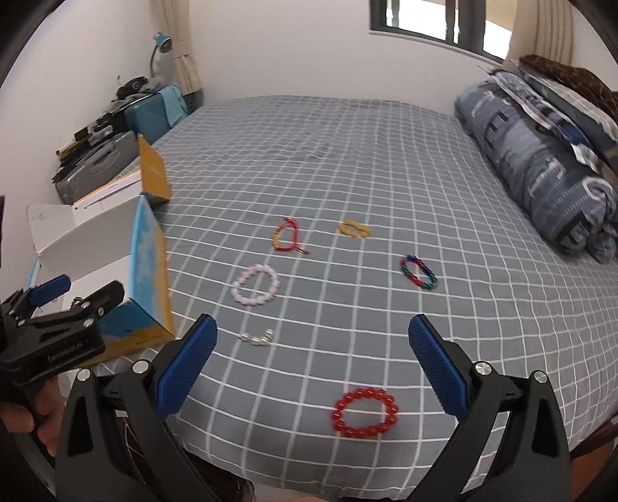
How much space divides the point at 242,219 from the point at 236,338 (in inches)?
10.05

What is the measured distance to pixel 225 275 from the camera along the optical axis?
36.9 centimetres

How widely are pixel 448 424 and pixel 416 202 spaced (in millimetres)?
465

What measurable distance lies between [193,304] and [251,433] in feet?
0.704

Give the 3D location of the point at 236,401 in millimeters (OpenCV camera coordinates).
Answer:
(-96, 180, 235)

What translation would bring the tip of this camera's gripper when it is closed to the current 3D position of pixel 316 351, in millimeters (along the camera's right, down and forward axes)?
(0, 91, 158)

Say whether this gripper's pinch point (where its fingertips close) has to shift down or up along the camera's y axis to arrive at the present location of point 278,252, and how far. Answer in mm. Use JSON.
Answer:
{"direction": "up", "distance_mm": 36}

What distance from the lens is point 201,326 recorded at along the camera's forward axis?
0.308 feet

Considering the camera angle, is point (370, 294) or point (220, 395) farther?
point (370, 294)

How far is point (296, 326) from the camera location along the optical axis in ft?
1.024

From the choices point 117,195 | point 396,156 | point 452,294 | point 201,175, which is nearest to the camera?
point 452,294

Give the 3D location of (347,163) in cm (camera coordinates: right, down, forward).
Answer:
(9.3, -25.4, 64.9)

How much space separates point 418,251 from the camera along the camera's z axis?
1.320 feet

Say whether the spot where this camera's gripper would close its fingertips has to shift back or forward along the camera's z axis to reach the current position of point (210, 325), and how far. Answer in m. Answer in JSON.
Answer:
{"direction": "back", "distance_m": 0.028}

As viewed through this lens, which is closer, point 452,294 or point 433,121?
point 452,294

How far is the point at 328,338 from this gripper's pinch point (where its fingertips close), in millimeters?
187

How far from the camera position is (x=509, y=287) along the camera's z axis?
0.328 m

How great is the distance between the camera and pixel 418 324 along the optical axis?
101mm

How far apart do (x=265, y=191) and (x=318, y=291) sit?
30.7 centimetres

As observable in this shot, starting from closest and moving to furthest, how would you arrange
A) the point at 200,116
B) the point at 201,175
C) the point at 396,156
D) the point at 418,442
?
the point at 418,442 < the point at 201,175 < the point at 396,156 < the point at 200,116

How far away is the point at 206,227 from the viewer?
45.3 centimetres

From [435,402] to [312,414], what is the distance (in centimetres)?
15.4

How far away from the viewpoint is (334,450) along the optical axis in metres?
0.198

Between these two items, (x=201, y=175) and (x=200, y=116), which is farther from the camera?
(x=200, y=116)

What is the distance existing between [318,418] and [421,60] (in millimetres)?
1318

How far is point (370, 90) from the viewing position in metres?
0.957

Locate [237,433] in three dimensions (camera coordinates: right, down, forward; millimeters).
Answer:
(-91, 211, 208)
